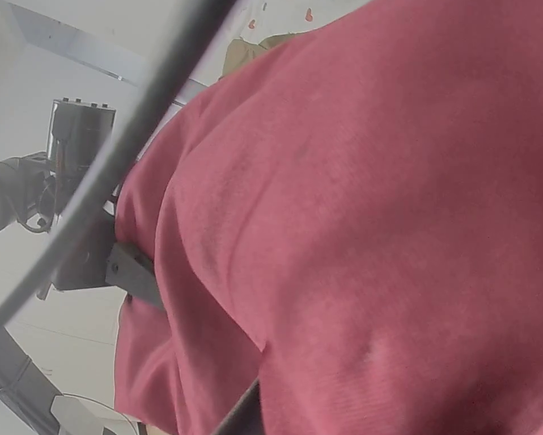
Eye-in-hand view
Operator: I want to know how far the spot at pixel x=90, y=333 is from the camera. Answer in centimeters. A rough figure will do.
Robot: It's about 242 centimeters away.
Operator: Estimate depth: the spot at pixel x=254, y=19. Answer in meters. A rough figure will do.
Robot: Maybe 1.07 meters.
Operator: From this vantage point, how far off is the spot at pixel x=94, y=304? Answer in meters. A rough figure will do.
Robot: Depth: 2.49 meters.
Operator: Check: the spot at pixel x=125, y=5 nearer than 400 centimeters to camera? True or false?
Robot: True
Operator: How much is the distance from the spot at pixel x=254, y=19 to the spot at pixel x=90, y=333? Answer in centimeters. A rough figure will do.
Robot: approx 279 centimeters
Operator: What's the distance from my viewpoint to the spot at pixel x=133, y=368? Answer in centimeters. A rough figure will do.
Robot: It's 17 centimeters away.
